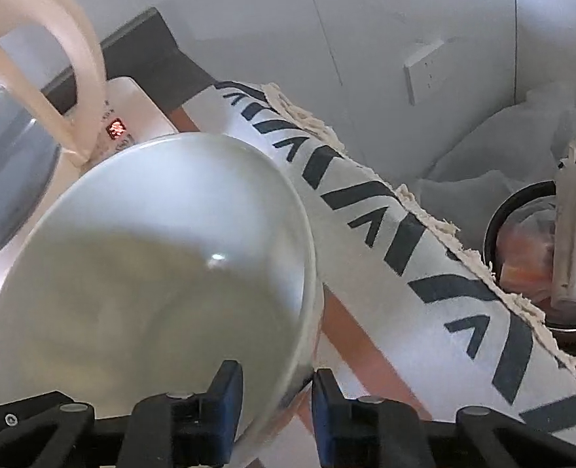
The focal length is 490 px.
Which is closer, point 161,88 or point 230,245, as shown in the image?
point 230,245

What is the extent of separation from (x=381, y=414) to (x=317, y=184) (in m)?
0.214

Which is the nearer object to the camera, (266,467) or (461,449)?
(461,449)

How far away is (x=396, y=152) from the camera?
77.9cm

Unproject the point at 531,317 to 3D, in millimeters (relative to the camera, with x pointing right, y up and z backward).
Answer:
(121, -40, -217)

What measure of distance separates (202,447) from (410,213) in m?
0.197

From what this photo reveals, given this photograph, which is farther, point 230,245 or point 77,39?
point 77,39

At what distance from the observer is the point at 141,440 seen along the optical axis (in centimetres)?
7.4

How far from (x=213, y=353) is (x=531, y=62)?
84.2 centimetres

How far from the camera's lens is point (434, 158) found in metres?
0.838

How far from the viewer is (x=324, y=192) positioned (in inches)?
11.34

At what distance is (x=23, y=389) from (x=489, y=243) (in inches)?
24.33

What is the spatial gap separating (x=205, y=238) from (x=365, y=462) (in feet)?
0.429

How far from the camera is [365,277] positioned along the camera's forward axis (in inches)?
9.68

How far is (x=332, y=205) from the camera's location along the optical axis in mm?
281

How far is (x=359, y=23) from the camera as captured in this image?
1.881 ft

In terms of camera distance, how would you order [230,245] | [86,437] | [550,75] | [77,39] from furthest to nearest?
[550,75] > [77,39] > [230,245] > [86,437]

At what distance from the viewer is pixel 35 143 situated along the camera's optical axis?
28.5 cm

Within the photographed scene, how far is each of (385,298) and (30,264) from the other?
0.166m

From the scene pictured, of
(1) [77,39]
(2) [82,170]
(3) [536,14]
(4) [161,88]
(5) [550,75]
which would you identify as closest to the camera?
(1) [77,39]

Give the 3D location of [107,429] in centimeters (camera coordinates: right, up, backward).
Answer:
(-3.4, -3.7, -8.3)

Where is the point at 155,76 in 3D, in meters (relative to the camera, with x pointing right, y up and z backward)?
(-0.121, 0.146, -0.421)

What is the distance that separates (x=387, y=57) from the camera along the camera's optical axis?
0.637 m
